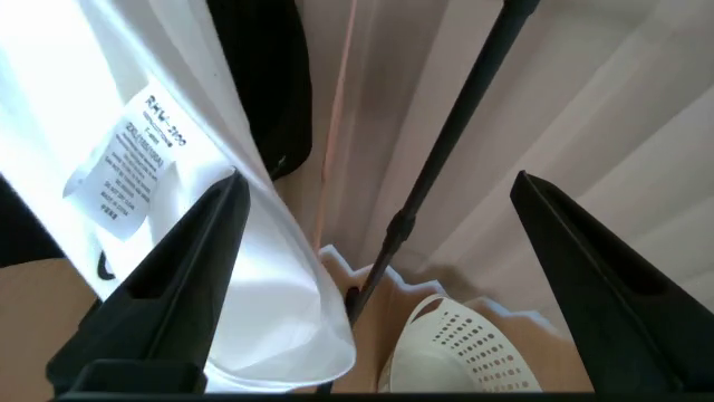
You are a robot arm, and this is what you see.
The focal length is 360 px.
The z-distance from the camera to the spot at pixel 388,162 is 84.0 cm.
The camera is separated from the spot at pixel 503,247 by 100.7 cm.
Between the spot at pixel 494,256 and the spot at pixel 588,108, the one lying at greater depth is the spot at pixel 494,256.
